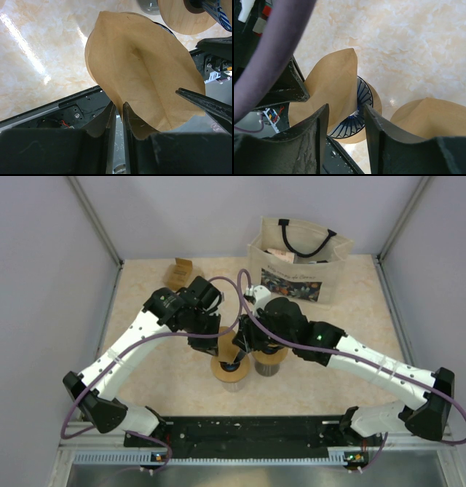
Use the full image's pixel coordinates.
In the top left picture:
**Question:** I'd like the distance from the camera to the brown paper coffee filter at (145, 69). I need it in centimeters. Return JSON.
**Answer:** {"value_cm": 16.8}

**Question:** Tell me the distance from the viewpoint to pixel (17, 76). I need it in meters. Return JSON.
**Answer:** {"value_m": 0.324}

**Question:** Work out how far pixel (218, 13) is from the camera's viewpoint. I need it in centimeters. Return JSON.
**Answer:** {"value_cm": 14.5}

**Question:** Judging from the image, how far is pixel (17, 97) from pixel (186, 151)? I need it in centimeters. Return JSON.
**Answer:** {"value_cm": 41.9}

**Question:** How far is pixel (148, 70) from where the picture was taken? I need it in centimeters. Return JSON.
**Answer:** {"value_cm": 16.9}

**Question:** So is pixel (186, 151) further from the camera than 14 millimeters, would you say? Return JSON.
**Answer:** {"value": true}

